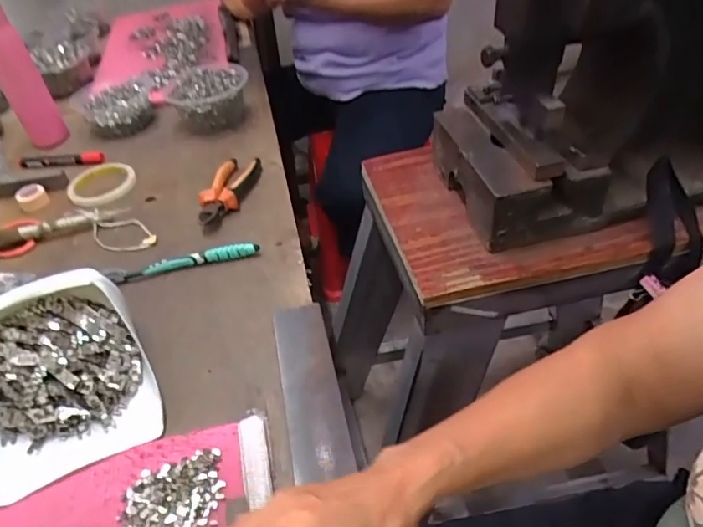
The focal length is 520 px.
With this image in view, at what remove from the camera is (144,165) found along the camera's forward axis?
0.750 metres

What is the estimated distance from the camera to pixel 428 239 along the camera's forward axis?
0.647 meters

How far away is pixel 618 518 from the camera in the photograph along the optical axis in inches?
19.87

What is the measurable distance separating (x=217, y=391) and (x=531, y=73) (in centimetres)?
45.6

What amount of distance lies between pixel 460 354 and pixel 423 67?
2.748 feet

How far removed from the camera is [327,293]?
150.6 centimetres

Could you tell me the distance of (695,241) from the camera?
1.996ft

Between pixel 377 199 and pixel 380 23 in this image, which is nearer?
pixel 377 199

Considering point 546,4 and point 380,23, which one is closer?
point 546,4

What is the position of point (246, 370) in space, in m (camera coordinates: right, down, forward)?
(-0.099, 0.100, 0.475)

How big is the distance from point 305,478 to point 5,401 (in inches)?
10.77

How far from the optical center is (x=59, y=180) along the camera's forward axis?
2.426ft

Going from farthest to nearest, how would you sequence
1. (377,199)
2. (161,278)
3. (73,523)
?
(377,199)
(161,278)
(73,523)

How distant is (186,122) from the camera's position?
32.47 inches

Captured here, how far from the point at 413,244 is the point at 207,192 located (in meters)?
0.268

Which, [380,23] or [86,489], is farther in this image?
[380,23]

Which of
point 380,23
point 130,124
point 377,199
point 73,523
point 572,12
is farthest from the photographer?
point 380,23

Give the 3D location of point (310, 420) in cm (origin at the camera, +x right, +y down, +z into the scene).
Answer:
(-3.4, 13.1, 42.2)

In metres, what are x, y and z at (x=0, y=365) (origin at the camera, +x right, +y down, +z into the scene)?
(-0.315, 0.092, 0.439)

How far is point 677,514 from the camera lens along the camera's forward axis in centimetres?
41.5

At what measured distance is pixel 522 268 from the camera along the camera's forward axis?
59.2cm

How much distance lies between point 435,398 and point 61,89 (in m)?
0.913

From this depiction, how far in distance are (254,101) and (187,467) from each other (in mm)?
682
